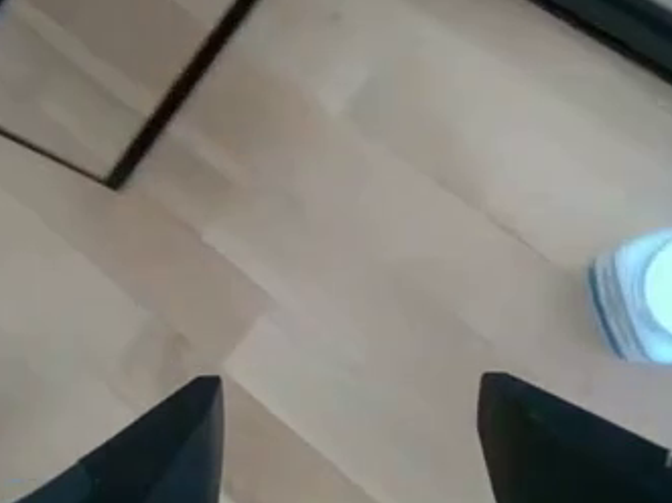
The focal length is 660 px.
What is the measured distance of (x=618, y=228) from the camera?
1.030 feet

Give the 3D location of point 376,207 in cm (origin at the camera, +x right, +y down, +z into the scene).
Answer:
(2.0, -2.2, 33.4)

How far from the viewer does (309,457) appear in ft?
1.050

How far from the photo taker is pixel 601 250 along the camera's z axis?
31.4 cm

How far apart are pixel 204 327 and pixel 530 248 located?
0.168 m

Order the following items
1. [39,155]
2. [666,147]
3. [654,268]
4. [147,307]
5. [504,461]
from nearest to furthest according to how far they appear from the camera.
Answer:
[504,461], [654,268], [666,147], [147,307], [39,155]

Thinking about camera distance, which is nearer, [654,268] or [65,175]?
[654,268]

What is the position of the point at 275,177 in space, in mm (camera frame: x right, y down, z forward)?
(-33, -38, 344)

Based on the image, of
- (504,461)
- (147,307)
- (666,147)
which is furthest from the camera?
(147,307)

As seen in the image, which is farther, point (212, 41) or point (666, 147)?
point (212, 41)

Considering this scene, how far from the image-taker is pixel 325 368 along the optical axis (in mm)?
325

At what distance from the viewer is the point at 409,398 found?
0.317 m

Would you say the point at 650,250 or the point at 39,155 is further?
the point at 39,155

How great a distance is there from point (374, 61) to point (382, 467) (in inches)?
8.08

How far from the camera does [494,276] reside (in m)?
0.319

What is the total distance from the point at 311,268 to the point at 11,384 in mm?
182

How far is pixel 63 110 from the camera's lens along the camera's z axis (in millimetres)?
370

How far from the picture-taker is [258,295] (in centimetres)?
33.6

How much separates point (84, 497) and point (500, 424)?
2.50 inches

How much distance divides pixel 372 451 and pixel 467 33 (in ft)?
0.703

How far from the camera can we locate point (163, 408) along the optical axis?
86mm

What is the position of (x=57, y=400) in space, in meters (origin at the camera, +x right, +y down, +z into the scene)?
(-0.153, 0.082, 0.346)

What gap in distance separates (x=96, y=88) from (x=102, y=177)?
5.3 centimetres
